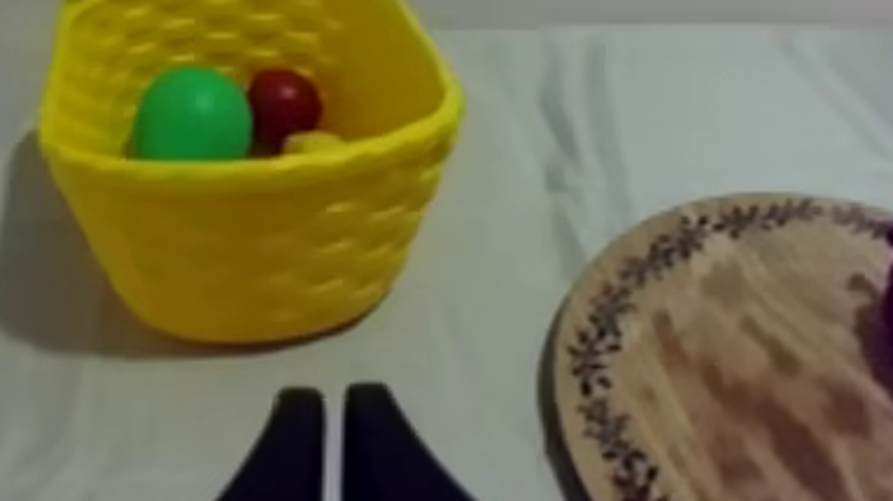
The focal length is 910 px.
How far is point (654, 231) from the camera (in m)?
0.487
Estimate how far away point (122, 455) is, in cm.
38.8
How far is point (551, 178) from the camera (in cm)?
54.6
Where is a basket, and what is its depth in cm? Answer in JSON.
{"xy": [250, 231], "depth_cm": 38.8}
